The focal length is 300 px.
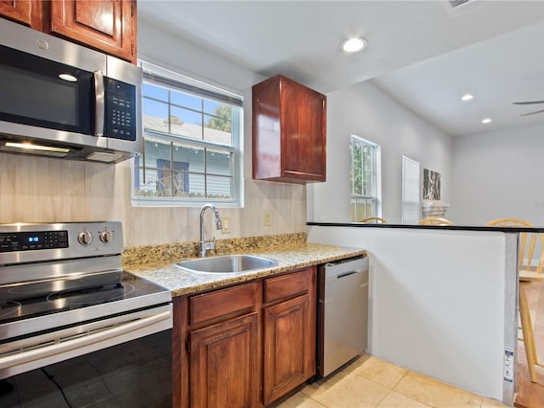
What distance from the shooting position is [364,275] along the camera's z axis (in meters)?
2.29

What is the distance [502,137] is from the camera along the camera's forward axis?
6.35 metres

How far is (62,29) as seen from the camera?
1145mm

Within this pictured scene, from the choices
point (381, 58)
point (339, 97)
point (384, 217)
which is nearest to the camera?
point (381, 58)

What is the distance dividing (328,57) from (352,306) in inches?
71.9

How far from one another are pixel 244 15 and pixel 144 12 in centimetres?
58

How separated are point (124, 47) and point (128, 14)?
16 cm

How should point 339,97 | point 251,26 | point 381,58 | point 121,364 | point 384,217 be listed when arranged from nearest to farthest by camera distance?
point 121,364, point 251,26, point 381,58, point 339,97, point 384,217

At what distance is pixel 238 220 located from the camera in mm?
2272

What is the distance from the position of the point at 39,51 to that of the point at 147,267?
1.09 meters

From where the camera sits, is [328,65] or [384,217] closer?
[328,65]

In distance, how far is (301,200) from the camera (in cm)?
282

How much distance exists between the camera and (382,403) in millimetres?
1841

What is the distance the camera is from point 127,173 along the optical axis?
169 cm

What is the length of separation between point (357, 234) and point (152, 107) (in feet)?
5.94

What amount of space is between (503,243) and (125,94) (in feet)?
7.36

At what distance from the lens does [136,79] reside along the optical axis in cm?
133

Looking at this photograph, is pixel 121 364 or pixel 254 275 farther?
pixel 254 275

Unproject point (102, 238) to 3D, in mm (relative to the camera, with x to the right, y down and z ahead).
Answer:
(-846, 170, 1447)

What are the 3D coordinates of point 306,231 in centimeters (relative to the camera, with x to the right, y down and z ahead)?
(33, 26, 283)

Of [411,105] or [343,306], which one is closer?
[343,306]

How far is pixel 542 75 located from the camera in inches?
146

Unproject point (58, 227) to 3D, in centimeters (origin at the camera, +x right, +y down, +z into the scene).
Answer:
(-98, 11, 132)
